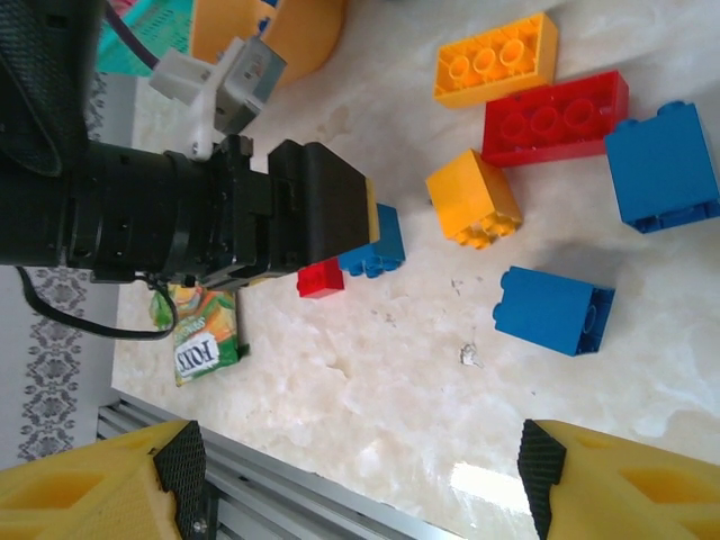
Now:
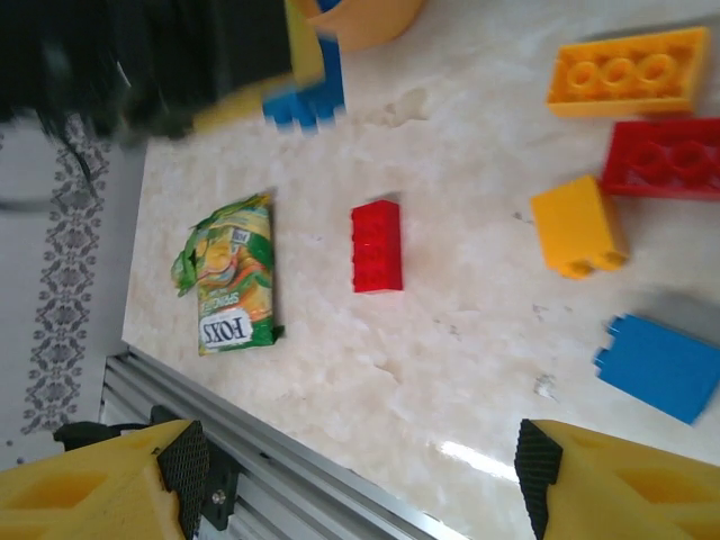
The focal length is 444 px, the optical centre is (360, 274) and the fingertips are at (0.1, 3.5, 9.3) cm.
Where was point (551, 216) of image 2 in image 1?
[443, 191]
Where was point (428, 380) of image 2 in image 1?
[372, 370]
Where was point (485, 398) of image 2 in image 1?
[420, 377]
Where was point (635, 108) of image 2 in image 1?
[503, 89]
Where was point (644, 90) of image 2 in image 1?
[505, 72]
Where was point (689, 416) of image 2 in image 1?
[571, 349]
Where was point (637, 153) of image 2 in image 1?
[506, 125]
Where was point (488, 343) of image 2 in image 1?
[418, 324]
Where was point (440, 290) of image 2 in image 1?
[374, 283]
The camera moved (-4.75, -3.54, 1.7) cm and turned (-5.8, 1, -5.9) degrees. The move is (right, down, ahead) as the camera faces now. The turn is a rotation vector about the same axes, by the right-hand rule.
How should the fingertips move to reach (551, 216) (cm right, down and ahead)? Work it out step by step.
Match in image 1: (443, 191)
Lens distortion: small
With the camera's turn undone = (443, 191) rotated by (5.8, -1, 5.9) degrees = (447, 153)
Shift in x = 447 - 551 = -104 px
Pixels from centre = 447 - 360 = 87 px
Depth = (focal length × move right - pixels from centre × move ahead) / shift = (444 × (-4.75) - 87 × 1.7) / (-104) = (-2109 - 147.9) / (-104) = -2256.9 / (-104) = 21.7 cm
Right of the camera = (x - centre x) × depth / focal length = (551 - 360) × 21.7 / 444 = 9.3 cm
Down from the camera = (y - centre y) × depth / focal length = (216 - 274) × 21.7 / 444 = -2.8 cm
Offset = (right, down, depth) - fingertips = (9.3, -2.8, 21.7) - (0.1, 3.5, 9.3) = (9.2, -6.3, 12.4) cm
Between the fingers? no
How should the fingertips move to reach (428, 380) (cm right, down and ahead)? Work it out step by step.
Match in image 1: (372, 370)
Lens distortion: small
With the camera's turn undone = (372, 370) rotated by (5.8, -1, 5.9) degrees = (357, 324)
Shift in x = 357 - 428 = -71 px
Pixels from centre = 357 - 360 = -3 px
Depth = (focal length × move right - pixels from centre × move ahead) / shift = (444 × (-4.75) - (-3) × 1.7) / (-71) = (-2109 - (-5.1)) / (-71) = -2103.9 / (-71) = 29.6 cm
Right of the camera = (x - centre x) × depth / focal length = (428 - 360) × 29.6 / 444 = 4.5 cm
Down from the camera = (y - centre y) × depth / focal length = (380 - 274) × 29.6 / 444 = 7.1 cm
Offset = (right, down, depth) - fingertips = (4.5, 7.1, 29.6) - (0.1, 3.5, 9.3) = (4.4, 3.6, 20.3) cm
Between the fingers? no
